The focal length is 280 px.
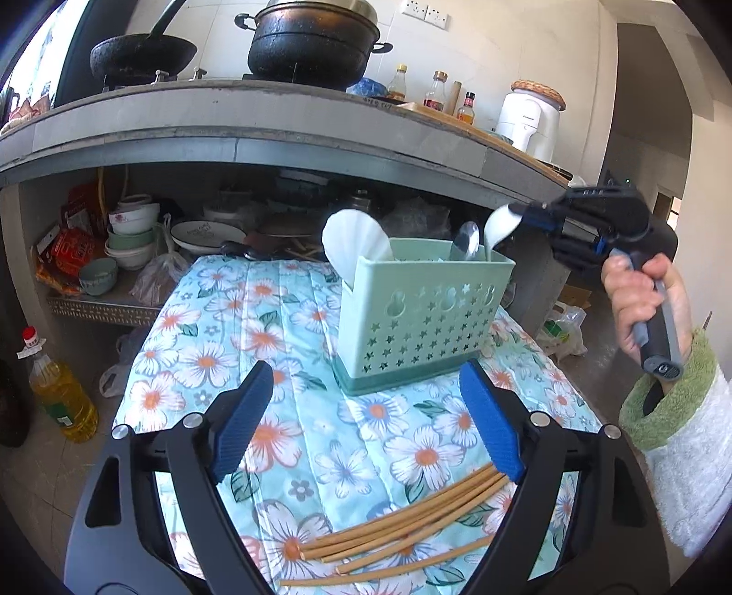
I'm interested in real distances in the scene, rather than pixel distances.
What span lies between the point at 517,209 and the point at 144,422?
1.298ft

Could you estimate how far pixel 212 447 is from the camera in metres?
0.06

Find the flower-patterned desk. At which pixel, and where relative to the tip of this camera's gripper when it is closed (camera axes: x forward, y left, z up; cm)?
(220,348), offset (12.8, 15.2, -2.5)

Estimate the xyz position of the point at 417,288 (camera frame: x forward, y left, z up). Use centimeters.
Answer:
(23.6, -4.2, 0.2)

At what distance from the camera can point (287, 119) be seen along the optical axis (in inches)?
11.62

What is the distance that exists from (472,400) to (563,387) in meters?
0.36

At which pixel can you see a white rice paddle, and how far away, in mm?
[355,240], 216 mm

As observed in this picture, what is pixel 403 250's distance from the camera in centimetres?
28.6

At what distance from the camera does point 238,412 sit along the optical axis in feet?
0.26

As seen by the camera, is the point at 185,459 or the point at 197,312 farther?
the point at 197,312

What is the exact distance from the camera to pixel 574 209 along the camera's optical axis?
0.20m

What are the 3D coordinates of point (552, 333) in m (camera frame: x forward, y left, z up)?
(0.847, -0.666, -0.153)

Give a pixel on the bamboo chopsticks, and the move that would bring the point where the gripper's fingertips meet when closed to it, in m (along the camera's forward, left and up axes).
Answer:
(403, 527), offset (0.014, -0.025, -0.131)

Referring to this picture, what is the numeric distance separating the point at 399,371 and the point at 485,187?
1.092 ft

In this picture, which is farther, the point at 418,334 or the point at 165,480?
the point at 418,334

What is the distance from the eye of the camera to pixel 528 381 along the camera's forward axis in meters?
0.33

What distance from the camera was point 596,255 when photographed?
8.42 inches

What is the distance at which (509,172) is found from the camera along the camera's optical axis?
411mm

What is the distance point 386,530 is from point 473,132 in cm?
49.7

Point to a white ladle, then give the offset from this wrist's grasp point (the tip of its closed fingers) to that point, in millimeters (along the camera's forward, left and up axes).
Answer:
(499, 229), offset (148, -144, 102)

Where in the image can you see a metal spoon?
(468,238)

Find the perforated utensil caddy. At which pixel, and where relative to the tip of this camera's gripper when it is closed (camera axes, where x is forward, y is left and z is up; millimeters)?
(423, 321), offset (129, -53, 7)
